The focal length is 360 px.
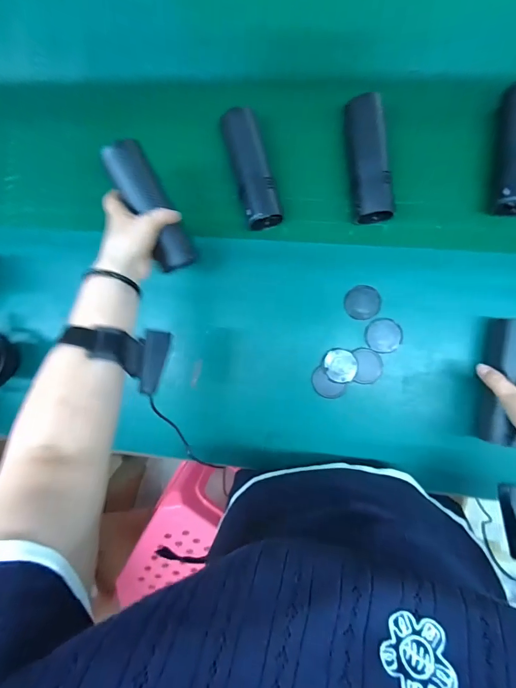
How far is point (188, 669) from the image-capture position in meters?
0.164

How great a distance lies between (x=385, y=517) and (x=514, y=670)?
0.167 meters

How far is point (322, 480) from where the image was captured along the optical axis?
427 millimetres

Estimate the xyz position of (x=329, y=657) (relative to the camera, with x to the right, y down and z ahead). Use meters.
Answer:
(0.035, 0.151, 0.175)

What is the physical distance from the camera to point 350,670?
0.172 m

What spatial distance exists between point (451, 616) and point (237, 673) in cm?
11.5

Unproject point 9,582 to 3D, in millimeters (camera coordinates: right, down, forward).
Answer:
(-138, 132, 200)

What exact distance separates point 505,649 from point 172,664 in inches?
6.44

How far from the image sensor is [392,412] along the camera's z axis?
541mm

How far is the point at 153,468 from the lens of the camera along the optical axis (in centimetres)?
133.0

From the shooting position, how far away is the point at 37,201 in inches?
25.44

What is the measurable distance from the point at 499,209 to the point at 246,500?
0.530m

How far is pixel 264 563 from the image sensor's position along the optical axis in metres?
0.211

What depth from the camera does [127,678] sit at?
0.159 m

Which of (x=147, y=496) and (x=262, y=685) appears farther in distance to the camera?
(x=147, y=496)

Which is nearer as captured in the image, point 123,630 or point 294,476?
point 123,630

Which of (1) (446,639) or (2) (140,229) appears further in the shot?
(2) (140,229)

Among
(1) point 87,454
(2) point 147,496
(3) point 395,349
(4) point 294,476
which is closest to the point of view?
(1) point 87,454

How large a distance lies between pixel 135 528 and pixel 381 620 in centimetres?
99.8

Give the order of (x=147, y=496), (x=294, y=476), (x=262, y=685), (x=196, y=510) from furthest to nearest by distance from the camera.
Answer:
(x=147, y=496) > (x=196, y=510) > (x=294, y=476) > (x=262, y=685)

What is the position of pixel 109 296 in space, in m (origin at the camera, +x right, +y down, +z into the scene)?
(-0.154, -0.049, 0.376)

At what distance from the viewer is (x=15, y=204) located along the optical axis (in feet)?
2.054

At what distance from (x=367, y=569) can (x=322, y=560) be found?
2.6 cm
